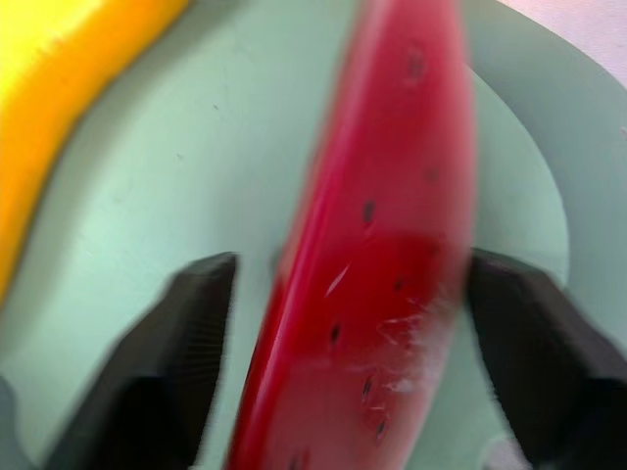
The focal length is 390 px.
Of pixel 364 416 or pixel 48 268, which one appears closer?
pixel 364 416

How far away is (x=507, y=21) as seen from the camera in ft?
0.34

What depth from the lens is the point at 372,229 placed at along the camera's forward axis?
7.6cm

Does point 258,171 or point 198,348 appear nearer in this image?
point 198,348

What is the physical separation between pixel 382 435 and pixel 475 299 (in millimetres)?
36

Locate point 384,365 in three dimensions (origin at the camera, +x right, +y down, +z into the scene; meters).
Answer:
(0.016, 0.028, 0.083)

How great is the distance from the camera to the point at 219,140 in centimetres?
11.4

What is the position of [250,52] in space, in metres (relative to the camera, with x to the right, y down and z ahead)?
(-0.017, -0.055, 0.116)

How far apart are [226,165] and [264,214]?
0.02m

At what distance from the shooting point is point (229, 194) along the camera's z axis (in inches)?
4.37

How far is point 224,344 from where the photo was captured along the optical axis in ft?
0.25

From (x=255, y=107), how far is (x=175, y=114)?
0.03 metres

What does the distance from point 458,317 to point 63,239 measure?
0.379 ft

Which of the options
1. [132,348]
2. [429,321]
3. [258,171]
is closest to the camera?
[132,348]

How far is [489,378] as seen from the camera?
78mm

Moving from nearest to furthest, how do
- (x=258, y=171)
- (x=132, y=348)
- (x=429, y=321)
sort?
(x=132, y=348), (x=429, y=321), (x=258, y=171)

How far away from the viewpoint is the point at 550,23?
10.6 cm

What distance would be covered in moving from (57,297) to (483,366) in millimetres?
118

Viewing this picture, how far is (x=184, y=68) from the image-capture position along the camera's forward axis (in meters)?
0.12

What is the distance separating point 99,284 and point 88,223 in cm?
1.9

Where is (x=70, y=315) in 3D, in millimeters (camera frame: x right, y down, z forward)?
(-71, 24, 114)

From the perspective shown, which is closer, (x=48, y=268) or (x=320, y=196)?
(x=320, y=196)

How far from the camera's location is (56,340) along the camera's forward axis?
0.372 ft
